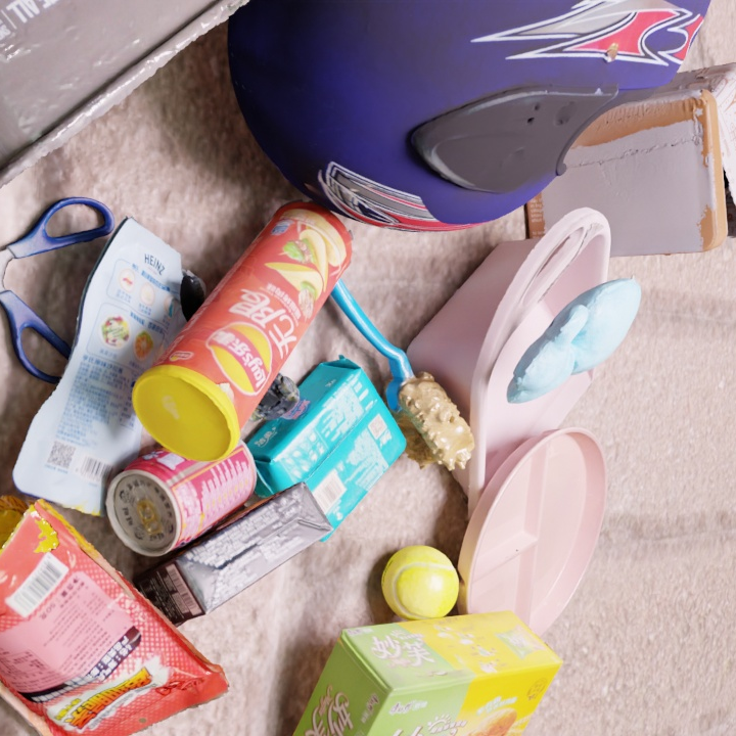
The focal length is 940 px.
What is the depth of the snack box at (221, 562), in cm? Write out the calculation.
Edges: (154, 605), (317, 505)
True span parallel to the image plane ≈ 13.7 cm
Apparent span = sqrt((317 - 154)^2 + (605 - 505)^2) = 191 px
Depth = focal length * true span / apparent span = 940 * 13.7 / 191 = 67.4 cm
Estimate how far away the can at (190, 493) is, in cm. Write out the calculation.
Edges: (113, 530), (248, 448)
True span parallel to the image plane ≈ 10.8 cm
Apparent span = sqrt((248 - 113)^2 + (530 - 448)^2) = 158 px
Depth = focal length * true span / apparent span = 940 * 10.8 / 158 = 64.3 cm
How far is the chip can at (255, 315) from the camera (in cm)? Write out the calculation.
Edges: (341, 221), (161, 445)
True span parallel to the image plane ≈ 19.5 cm
Apparent span = sqrt((341 - 161)^2 + (445 - 221)^2) = 287 px
Depth = focal length * true span / apparent span = 940 * 19.5 / 287 = 63.9 cm
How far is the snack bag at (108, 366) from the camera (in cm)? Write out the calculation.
Edges: (163, 240), (58, 505)
True span parallel to the image plane ≈ 19.2 cm
Apparent span = sqrt((163 - 58)^2 + (505 - 240)^2) = 285 px
Depth = focal length * true span / apparent span = 940 * 19.2 / 285 = 63.3 cm
